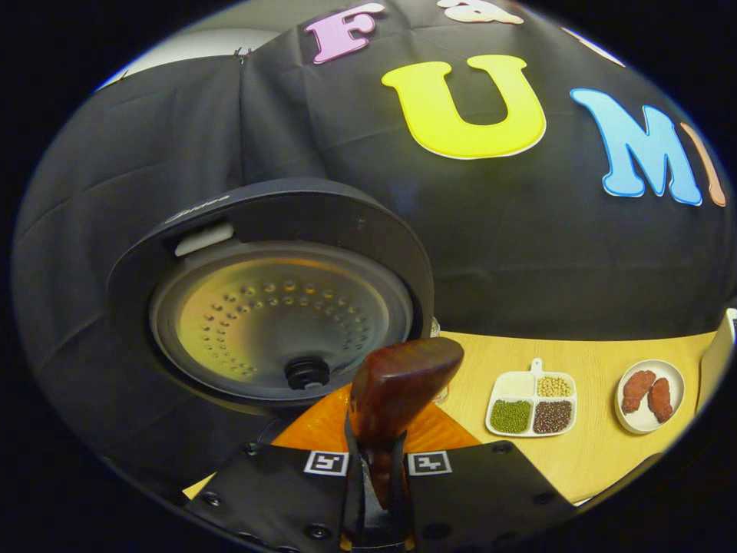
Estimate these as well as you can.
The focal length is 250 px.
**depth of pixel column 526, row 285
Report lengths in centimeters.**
45.1 centimeters

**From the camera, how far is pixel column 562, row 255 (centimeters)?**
38.6 centimeters

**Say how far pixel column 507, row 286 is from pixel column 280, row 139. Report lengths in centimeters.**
69.4 centimeters

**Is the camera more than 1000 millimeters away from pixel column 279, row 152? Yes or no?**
No

